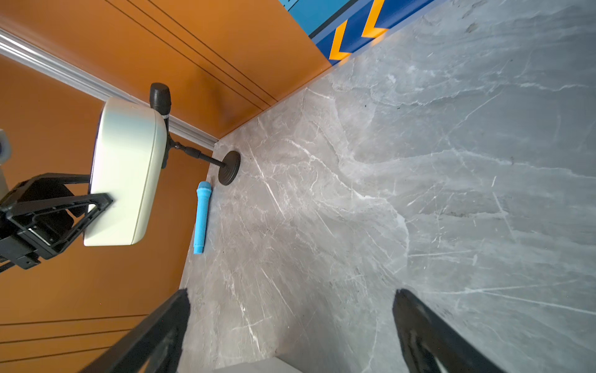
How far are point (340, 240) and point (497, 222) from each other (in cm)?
19.4

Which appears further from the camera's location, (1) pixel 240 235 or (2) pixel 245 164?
(2) pixel 245 164

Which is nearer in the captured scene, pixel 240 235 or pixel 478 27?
pixel 478 27

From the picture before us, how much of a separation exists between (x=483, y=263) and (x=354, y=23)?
450mm

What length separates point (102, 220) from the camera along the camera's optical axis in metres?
0.279

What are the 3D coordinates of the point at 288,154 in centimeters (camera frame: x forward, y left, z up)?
(51.8, 0.8, 6.3)

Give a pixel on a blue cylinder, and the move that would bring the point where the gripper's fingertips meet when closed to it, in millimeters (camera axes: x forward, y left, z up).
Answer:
(202, 219), offset (614, 302, -68)

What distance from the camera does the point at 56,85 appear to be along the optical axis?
0.624 meters

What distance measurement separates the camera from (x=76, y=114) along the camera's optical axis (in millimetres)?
645

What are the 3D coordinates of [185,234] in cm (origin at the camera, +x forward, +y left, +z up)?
(81.0, 41.1, -18.9)

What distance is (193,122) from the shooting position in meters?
0.824

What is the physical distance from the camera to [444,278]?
0.239 meters

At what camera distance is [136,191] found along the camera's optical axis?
283 mm

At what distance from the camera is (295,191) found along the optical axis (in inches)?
18.10

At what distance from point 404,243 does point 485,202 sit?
97 millimetres

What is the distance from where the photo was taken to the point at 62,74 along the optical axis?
2.048 feet

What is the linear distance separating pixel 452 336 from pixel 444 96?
0.328 metres

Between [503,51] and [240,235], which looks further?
[240,235]
